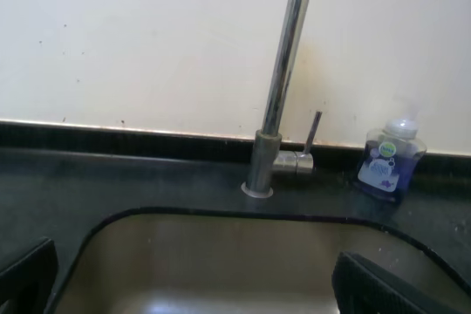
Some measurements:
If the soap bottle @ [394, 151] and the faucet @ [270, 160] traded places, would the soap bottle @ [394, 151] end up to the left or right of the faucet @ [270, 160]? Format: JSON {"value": "left"}
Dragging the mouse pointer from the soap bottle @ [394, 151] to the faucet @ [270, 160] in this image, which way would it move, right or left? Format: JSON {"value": "left"}
